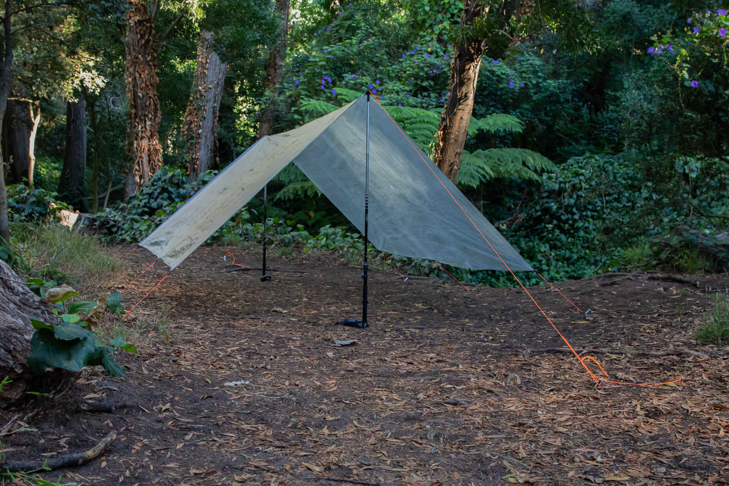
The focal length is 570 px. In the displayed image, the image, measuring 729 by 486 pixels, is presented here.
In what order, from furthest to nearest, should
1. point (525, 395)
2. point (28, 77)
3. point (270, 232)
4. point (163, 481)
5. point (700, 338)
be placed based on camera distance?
point (28, 77) → point (270, 232) → point (700, 338) → point (525, 395) → point (163, 481)

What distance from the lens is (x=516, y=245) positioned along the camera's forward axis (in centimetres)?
948

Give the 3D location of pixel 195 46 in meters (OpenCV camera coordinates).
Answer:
(-3.84, -4.46, 12.90)

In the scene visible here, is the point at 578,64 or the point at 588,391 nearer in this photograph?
the point at 588,391

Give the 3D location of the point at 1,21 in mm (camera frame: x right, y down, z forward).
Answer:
(-3036, -1851, 4738)

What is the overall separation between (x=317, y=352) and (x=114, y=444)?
176 cm

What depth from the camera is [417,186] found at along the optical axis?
16.7 ft

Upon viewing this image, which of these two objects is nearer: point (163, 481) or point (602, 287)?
point (163, 481)

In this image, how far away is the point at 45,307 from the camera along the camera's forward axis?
2.80m

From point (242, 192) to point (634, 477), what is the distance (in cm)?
334

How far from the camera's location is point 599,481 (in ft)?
7.41

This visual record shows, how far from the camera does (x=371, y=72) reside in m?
11.3

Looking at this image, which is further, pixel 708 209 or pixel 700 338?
pixel 708 209

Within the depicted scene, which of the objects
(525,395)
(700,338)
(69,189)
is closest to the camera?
(525,395)

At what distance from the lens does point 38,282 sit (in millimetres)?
2814

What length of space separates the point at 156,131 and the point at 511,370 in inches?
296

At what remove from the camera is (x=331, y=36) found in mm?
13430

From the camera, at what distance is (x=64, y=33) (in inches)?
416

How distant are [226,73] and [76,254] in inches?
381

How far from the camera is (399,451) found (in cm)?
254

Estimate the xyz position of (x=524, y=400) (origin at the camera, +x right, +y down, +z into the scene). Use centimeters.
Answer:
(89, 88, 316)

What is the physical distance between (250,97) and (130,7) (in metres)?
8.12

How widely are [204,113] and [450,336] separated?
903cm
